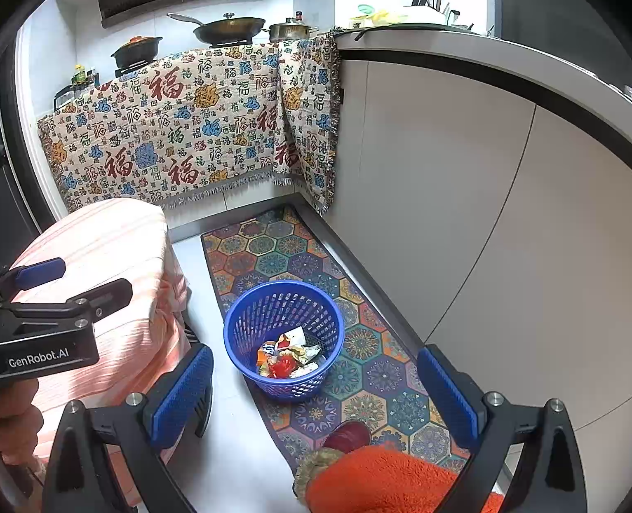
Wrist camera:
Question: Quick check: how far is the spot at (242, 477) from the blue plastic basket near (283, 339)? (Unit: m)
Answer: About 0.389 metres.

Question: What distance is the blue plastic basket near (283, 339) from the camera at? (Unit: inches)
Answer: About 22.6 inches.

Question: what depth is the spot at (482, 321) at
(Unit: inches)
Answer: About 15.6 inches.

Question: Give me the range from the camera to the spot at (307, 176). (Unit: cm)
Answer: About 84.4 centimetres.

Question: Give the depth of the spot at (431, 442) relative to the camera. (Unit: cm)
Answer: About 47.8 centimetres.

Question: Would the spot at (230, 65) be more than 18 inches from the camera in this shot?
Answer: Yes.

